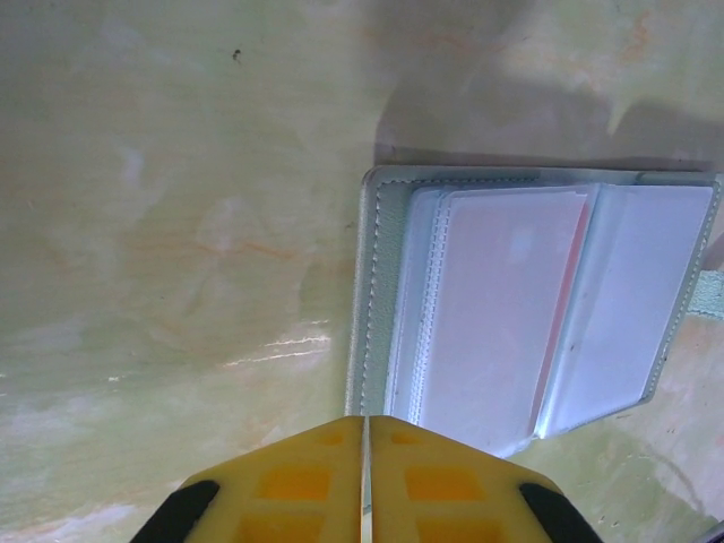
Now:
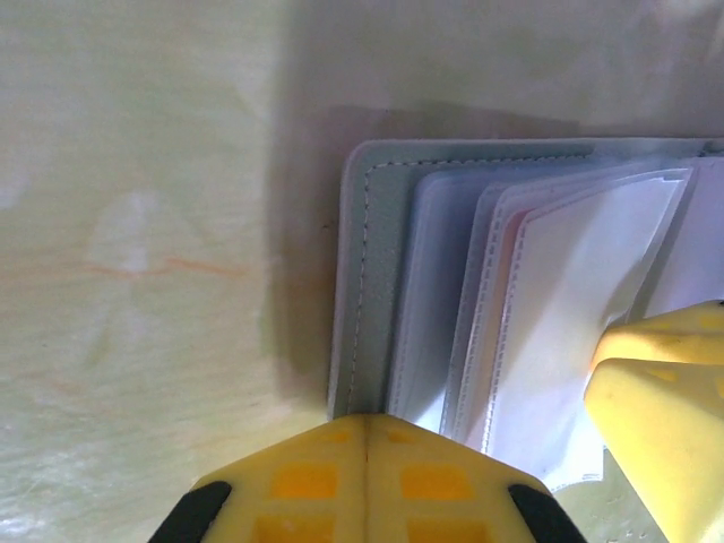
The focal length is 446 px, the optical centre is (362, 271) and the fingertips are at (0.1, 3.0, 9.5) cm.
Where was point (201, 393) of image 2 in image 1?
[257, 343]
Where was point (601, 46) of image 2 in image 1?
[548, 105]
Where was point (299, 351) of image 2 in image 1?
[327, 317]
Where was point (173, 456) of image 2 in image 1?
[234, 390]
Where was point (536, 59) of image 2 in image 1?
[500, 111]
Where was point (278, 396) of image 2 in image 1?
[310, 351]
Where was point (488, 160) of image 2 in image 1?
[459, 180]
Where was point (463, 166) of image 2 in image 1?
[441, 184]
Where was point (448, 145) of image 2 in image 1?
[432, 169]
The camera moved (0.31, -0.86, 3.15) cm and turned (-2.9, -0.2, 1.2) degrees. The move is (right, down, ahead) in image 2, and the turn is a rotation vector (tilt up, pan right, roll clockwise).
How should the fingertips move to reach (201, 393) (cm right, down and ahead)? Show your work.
In image 1: (257, 343)
Lens distortion: small
Corrected for the turn = (257, 343) rotated by (2.9, 0.2, -1.2) degrees = (261, 322)
Disparity in y = 322 - 393 = -71 px
Pixels from centre = 322 - 271 = 51 px
Depth = (focal length * move down - pixels from centre * move ahead) / disparity = (446 * (-0.86) - 51 * 3.15) / (-71) = (-383.56 - 160.65) / (-71) = -544.21 / (-71) = 7.7 cm
Right of the camera = (x - centre x) * depth / focal length = (201 - 362) * 7.7 / 446 = -2.8 cm
Down from the camera = (y - centre y) * depth / focal length = (393 - 271) * 7.7 / 446 = 2.1 cm
Offset = (right, down, depth) - fingertips = (-2.8, 2.1, 7.7) - (0.1, 3.0, 9.5) = (-2.9, -0.9, -1.8) cm
If I closed now, would that point be between the fingertips? maybe
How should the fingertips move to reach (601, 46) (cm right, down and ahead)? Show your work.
In image 1: (548, 105)
Lens distortion: small
Corrected for the turn = (548, 105) rotated by (2.9, 0.2, -1.2) degrees = (550, 75)
Disparity in x = 550 - 601 = -51 px
Pixels from centre = 550 - 362 = 188 px
Depth = (focal length * move right - pixels from centre * move ahead) / disparity = (446 * 0.31 - 188 * 3.15) / (-51) = (138.26 - 592.2) / (-51) = -453.94 / (-51) = 8.9 cm
Right of the camera = (x - centre x) * depth / focal length = (601 - 362) * 8.9 / 446 = 4.8 cm
Down from the camera = (y - centre y) * depth / focal length = (46 - 271) * 8.9 / 446 = -4.5 cm
Offset = (right, down, depth) - fingertips = (4.8, -4.5, 8.9) - (0.1, 3.0, 9.5) = (4.7, -7.5, -0.6) cm
If I closed now, would that point be between the fingertips? no
